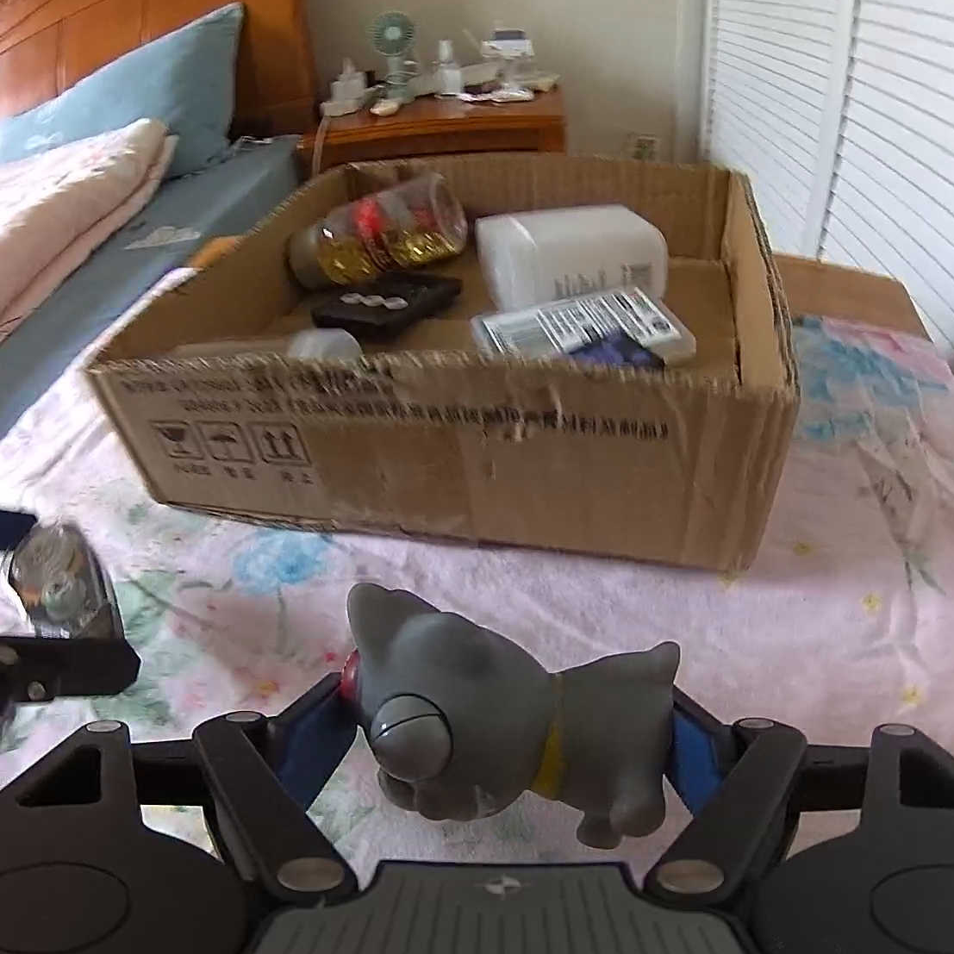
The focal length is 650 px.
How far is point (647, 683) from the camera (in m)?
0.119
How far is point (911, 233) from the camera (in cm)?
45.3
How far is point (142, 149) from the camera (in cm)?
81.7
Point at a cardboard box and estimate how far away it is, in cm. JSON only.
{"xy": [435, 437], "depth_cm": 19.2}
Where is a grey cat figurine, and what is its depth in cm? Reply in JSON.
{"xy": [469, 725], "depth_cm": 10.9}
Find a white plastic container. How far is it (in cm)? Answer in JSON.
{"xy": [545, 254], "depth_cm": 27.7}
